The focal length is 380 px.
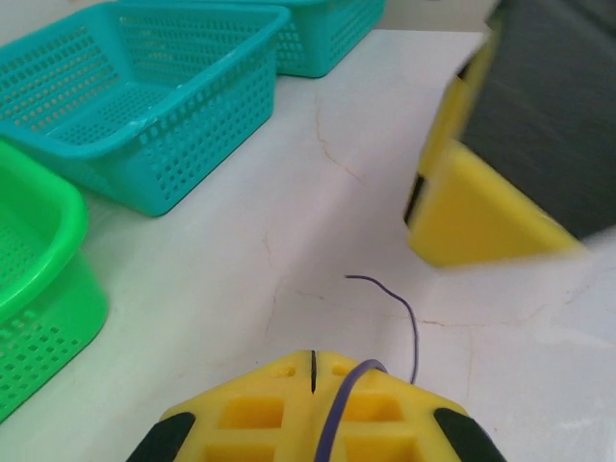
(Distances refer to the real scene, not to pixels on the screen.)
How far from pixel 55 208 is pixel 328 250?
0.190m

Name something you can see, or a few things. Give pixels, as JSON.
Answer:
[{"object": "thin dark strand", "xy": [409, 308]}]

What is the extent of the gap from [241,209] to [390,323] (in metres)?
0.171

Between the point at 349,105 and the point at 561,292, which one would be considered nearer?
the point at 561,292

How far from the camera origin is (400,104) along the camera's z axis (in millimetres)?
415

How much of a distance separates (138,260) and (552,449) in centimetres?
31.4

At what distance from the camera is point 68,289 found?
0.769 feet

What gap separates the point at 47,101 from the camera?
1.627 feet

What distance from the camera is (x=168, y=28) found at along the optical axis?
476 mm

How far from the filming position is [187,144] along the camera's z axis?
1.084 feet

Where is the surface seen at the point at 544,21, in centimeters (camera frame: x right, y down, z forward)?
(4.6, -4.1, 7.3)

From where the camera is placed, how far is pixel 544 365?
8.43 inches

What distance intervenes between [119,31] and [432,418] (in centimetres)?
63.0

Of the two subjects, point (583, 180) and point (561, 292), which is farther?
point (561, 292)

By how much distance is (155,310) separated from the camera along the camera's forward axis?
287mm

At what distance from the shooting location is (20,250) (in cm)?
35.0

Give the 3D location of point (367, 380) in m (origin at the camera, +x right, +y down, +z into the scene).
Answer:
(0.012, 0.030, 0.075)

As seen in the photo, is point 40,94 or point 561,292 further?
point 40,94
